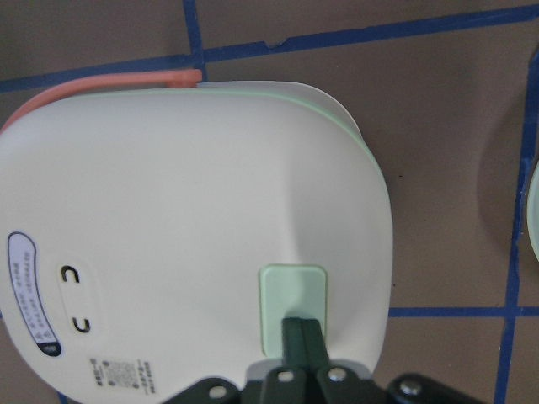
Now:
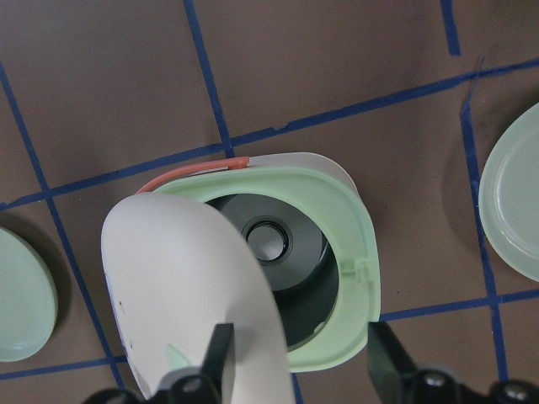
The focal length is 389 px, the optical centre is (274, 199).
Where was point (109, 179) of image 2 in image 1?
[33, 86]
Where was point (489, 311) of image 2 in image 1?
[502, 324]
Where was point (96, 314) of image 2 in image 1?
hidden
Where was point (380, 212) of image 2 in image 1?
[391, 182]
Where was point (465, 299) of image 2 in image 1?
[476, 305]
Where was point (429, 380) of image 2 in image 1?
on the gripper
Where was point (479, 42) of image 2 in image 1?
out of view
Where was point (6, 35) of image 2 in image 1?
out of view
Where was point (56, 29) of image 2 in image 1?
out of view
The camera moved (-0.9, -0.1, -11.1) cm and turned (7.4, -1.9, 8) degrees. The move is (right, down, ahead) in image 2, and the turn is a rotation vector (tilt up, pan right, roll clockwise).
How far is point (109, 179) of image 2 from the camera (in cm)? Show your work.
In image 1: (33, 86)
Lens distortion: small
Corrected for the turn = (33, 86) rotated by (-7.4, 1.9, -8) degrees = (46, 172)
Disparity in x = 46 − 109 = -63 px
Pixels from centre = 46 − 274 = -228 px
Depth = (focal length × move right − pixels from centre × move ahead) / disparity = (389 × (-0.9) − (-228) × (-11.1)) / (-63) = (-350.1 − 2530.8) / (-63) = -2880.9 / (-63) = 45.7 cm
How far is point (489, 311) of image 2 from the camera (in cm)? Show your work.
In image 1: (502, 324)
Lens distortion: small
Corrected for the turn = (502, 324) rotated by (-7.4, 1.9, -8) degrees = (551, 348)
Disparity in x = 551 − 489 = 62 px
Pixels from centre = 551 − 274 = 277 px
Depth = (focal length × move right − pixels from centre × move ahead) / disparity = (389 × (-0.9) − 277 × (-11.1)) / 62 = (-350.1 − (-3074.7)) / 62 = 2724.6 / 62 = 43.9 cm
